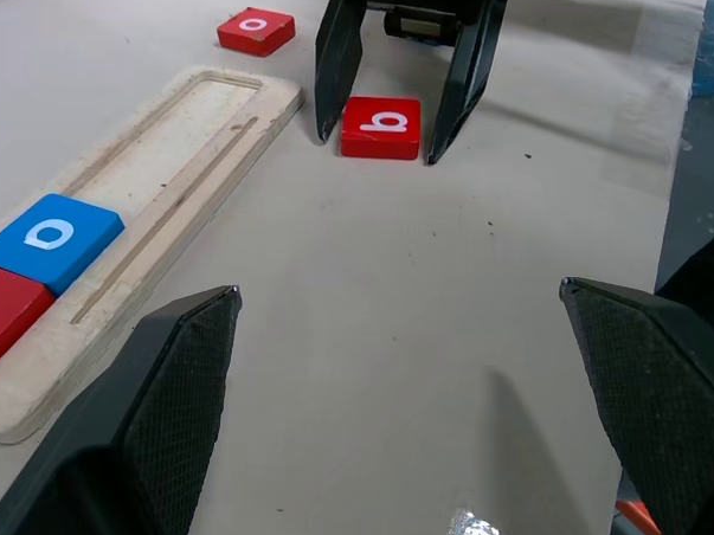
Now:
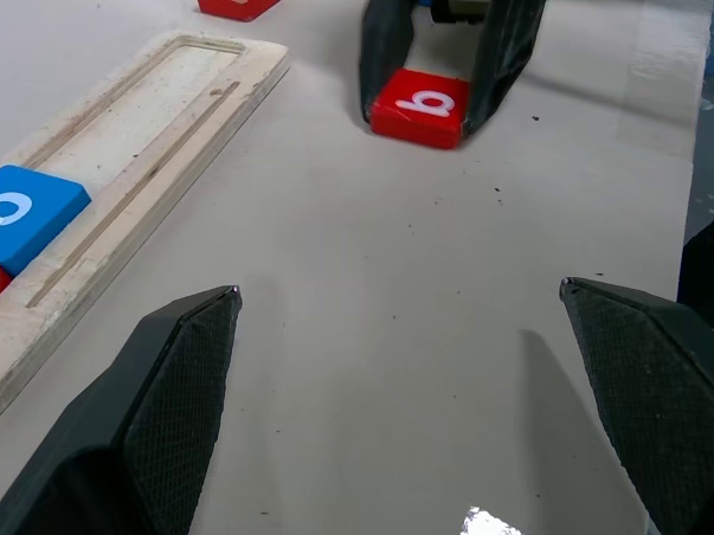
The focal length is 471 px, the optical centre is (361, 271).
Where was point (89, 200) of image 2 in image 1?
[123, 227]
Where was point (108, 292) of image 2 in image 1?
[140, 311]
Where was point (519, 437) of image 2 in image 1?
[501, 447]
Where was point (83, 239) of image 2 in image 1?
[118, 263]
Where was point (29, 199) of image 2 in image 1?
[70, 225]
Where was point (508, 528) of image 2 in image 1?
[489, 527]
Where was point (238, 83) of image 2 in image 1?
[256, 118]
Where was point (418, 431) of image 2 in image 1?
[413, 440]
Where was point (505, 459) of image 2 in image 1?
[488, 467]
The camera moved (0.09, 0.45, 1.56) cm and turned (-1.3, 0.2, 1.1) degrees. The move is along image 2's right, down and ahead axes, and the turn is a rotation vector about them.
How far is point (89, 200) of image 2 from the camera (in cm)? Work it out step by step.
In image 1: (123, 227)
Lens distortion: small
With the camera's turn undone = (123, 227) rotated by (1.3, -0.2, -1.1) degrees = (119, 221)
Parallax in x = 119 - 89 = 30 px
Pixels from centre = 119 - 361 = -242 px
Depth = (focal length × move right - pixels from centre × move ahead) / parallax = (471 × 0.09 - (-242) × 1.56) / 30 = (42.39 - (-377.52)) / 30 = 419.91 / 30 = 14.0 cm
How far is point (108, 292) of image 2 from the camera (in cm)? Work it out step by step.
In image 1: (140, 311)
Lens distortion: small
With the camera's turn undone = (140, 311) rotated by (1.3, -0.2, -1.1) degrees = (139, 305)
Parallax in x = 139 - 108 = 31 px
Pixels from centre = 139 - 361 = -222 px
Depth = (focal length × move right - pixels from centre × move ahead) / parallax = (471 × 0.09 - (-222) × 1.56) / 31 = (42.39 - (-346.32)) / 31 = 388.71 / 31 = 12.5 cm
